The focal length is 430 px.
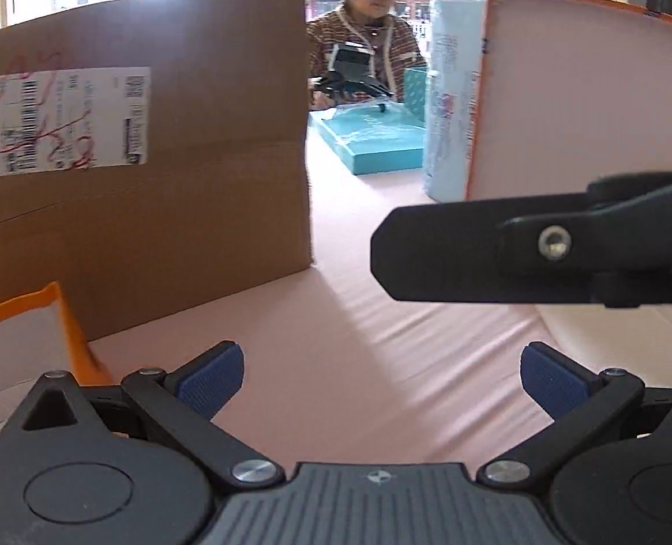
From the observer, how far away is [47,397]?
81 mm

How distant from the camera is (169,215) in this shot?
13.77 inches

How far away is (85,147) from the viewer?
282 millimetres

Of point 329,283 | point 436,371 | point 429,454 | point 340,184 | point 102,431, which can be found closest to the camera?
point 102,431

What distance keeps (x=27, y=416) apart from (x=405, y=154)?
68.1cm

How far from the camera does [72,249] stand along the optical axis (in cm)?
31.5

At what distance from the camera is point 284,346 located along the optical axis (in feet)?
1.22

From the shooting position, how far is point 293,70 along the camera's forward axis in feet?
1.11

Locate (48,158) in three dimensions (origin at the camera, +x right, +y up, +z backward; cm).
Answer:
(-22.3, 8.2, -26.9)

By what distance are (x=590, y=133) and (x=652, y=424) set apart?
37.2cm

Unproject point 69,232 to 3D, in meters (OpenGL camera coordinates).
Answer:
(-0.221, 0.029, -0.307)

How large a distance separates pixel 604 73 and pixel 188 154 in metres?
0.39

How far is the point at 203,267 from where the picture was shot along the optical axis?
39.5cm

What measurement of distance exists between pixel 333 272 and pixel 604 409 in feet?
1.30

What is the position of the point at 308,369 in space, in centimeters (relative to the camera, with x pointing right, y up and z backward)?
(-2.3, -8.0, -34.9)

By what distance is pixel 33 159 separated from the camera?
0.26m

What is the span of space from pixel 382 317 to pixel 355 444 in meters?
0.14

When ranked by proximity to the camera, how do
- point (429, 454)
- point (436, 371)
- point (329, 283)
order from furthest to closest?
point (329, 283), point (436, 371), point (429, 454)

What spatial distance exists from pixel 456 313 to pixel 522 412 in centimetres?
12.8

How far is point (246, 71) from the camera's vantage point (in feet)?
1.04

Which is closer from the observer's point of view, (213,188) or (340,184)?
(213,188)

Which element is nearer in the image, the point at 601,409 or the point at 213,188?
the point at 601,409

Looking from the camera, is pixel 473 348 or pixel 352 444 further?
pixel 473 348
